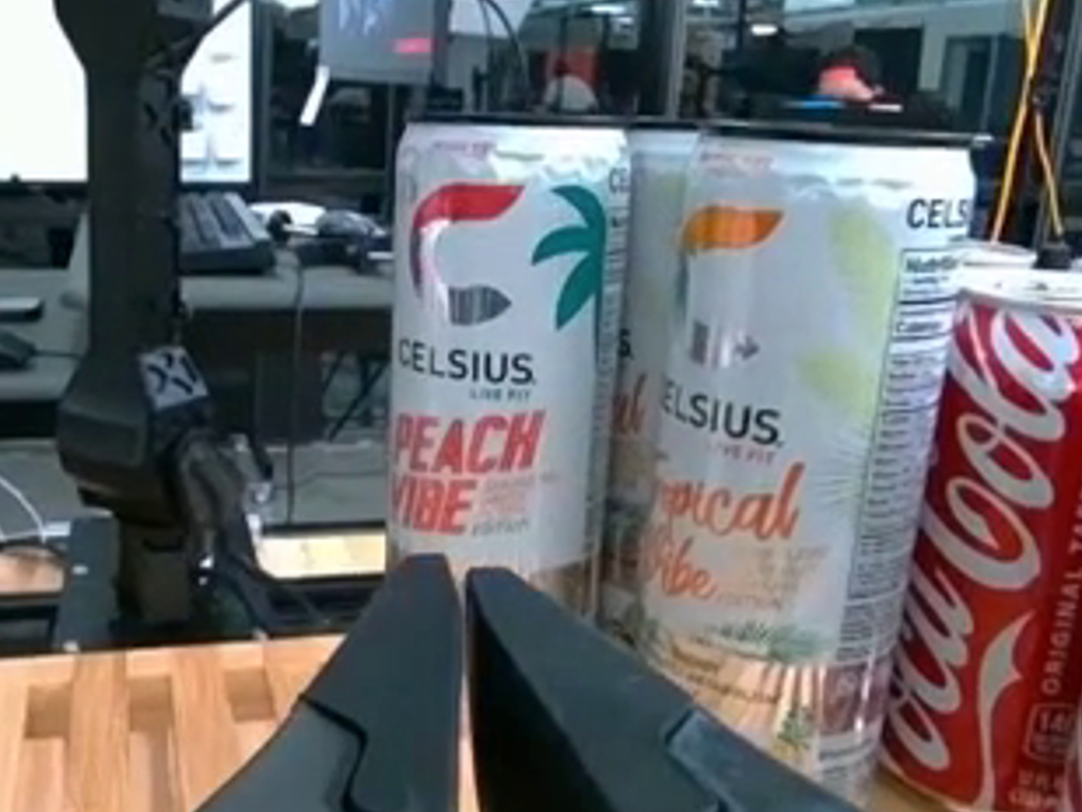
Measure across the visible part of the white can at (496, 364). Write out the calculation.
True span: about 5.5 cm
Endpoints: (395, 362), (609, 368)
Apparent span = sqrt((609 - 395)^2 + (368 - 362)^2) = 214 px
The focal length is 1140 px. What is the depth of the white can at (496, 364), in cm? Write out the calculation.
Depth = focal length * true span / apparent span = 1140 * 5.5 / 214 = 29.3 cm
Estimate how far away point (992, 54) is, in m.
3.968
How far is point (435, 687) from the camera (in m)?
0.076
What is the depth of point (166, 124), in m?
0.598
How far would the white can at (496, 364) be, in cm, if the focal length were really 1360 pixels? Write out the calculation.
Depth = focal length * true span / apparent span = 1360 * 5.5 / 214 = 35.0 cm
